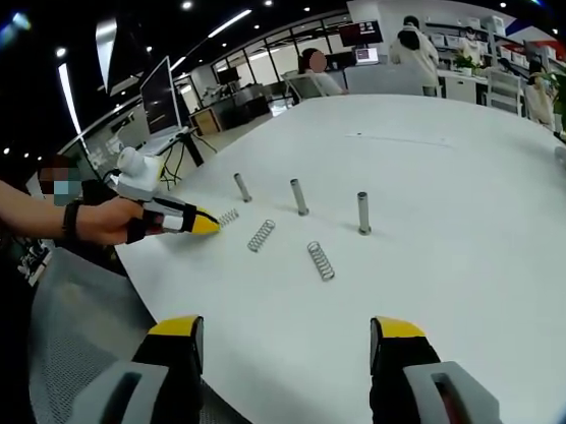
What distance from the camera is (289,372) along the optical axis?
156mm

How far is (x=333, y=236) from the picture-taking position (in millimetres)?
275

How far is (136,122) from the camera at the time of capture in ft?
14.524

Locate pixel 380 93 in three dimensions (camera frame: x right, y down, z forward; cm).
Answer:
(54.7, -68.8, 100.1)

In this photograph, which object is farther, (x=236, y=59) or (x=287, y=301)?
(x=236, y=59)

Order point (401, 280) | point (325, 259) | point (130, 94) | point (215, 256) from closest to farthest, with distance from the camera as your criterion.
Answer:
point (401, 280), point (325, 259), point (215, 256), point (130, 94)

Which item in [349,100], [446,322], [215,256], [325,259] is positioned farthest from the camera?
[349,100]

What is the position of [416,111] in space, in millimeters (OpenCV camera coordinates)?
(469, -366, 594)

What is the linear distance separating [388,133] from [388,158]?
0.146 metres

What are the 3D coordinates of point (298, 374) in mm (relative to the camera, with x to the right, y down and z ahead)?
(14, 145, 152)

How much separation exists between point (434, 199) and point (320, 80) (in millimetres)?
1870

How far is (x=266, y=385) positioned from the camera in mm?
150

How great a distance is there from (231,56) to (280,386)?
21.913 ft

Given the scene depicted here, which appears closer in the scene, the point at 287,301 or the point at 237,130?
the point at 287,301

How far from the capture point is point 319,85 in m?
1.727

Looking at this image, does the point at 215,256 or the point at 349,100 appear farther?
the point at 349,100

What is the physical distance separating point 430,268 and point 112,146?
20.443ft

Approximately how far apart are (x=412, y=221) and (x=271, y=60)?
621.5 cm

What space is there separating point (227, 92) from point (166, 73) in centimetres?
499.0

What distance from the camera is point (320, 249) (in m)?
0.257

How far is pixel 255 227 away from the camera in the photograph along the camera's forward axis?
1.113ft

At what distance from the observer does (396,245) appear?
0.757ft

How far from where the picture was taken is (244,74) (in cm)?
502.9
